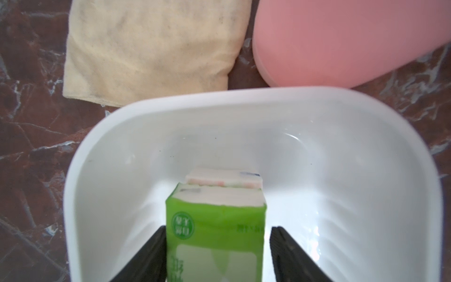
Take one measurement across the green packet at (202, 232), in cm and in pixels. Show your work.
Physical size ≈ 4.3 cm
Opposite edges: (166, 232), (264, 232)
Size in pixels = 264 − 166 = 98 px
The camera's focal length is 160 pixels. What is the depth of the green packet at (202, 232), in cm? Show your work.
Distance = focal length × physical size ÷ size in pixels = 160 × 4.3 ÷ 98 = 7.0 cm
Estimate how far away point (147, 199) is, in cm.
13.0
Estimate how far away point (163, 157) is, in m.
0.133
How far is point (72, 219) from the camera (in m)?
0.076
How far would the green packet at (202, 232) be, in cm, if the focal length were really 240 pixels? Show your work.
Distance = focal length × physical size ÷ size in pixels = 240 × 4.3 ÷ 98 = 10.5 cm
